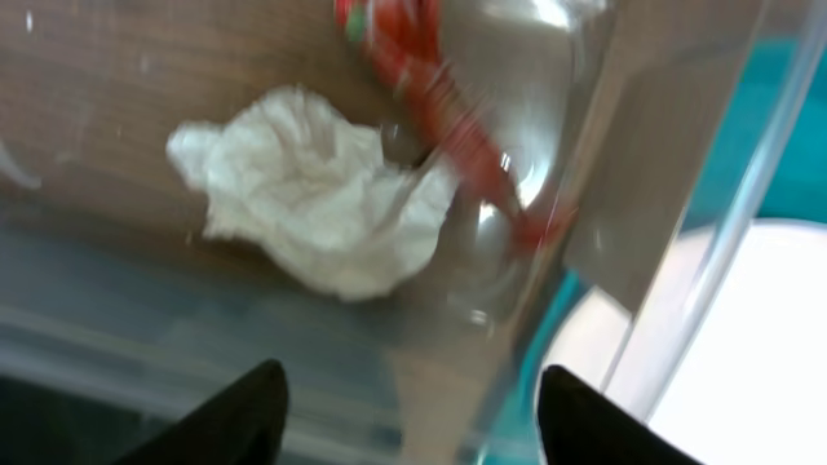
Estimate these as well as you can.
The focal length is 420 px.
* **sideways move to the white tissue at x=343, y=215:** left 28 mm
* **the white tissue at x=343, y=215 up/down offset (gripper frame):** up 6 mm
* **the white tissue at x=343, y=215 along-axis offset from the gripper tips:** 81 mm
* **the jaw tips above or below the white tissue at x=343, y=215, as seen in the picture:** below
